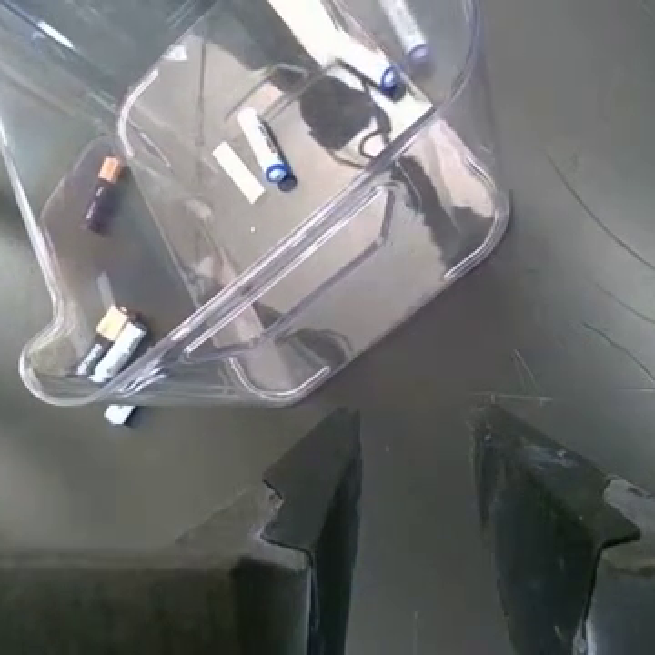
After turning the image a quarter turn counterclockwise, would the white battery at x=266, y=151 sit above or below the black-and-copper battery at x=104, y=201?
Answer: above
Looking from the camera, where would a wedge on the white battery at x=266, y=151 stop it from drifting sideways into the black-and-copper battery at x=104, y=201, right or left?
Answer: left
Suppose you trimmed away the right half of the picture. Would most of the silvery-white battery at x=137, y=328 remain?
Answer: yes
